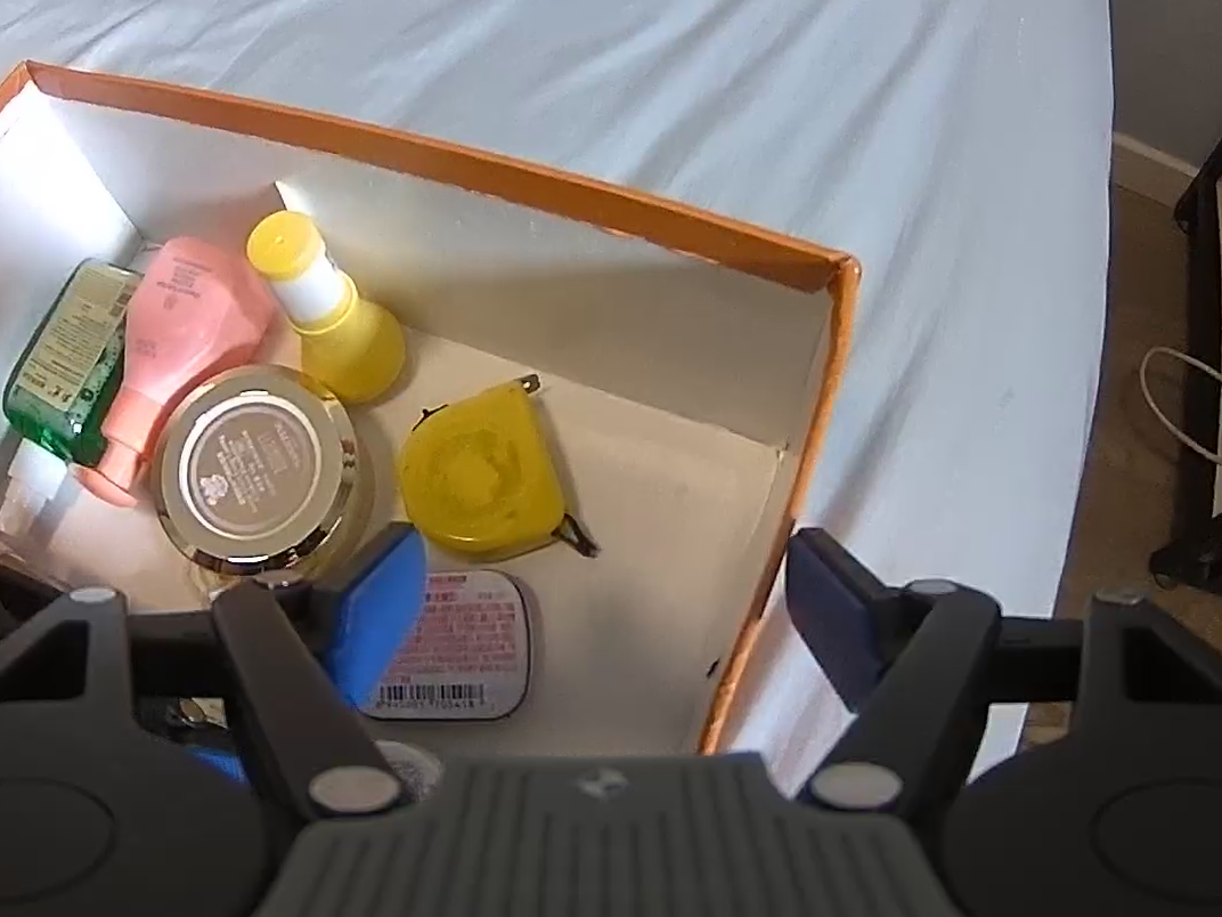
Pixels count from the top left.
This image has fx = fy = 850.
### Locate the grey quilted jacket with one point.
I don't see the grey quilted jacket anywhere in the frame.

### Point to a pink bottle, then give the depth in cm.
185,335, 28.7 centimeters

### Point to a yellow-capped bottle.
333,313

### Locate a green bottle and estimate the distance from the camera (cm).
65,358, 28.8 centimeters

